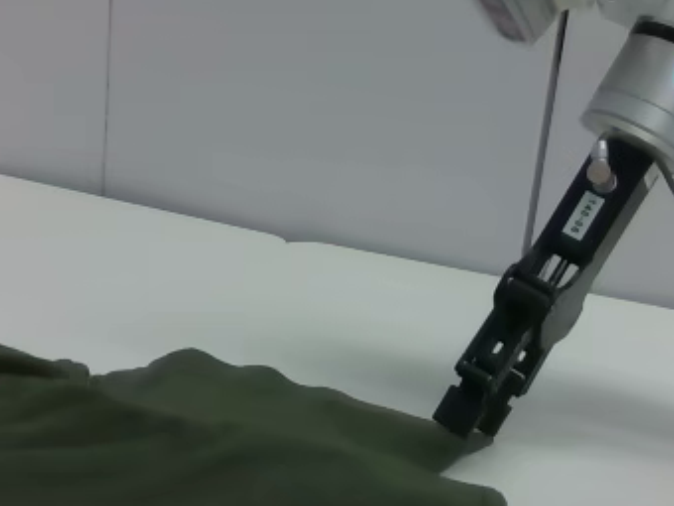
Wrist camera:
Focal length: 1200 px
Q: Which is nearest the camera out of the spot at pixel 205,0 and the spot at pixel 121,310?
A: the spot at pixel 121,310
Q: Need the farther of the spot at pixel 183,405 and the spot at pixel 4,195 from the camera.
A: the spot at pixel 4,195
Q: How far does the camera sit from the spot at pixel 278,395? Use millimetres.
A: 616 millimetres
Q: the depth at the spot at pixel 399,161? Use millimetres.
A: 927 millimetres
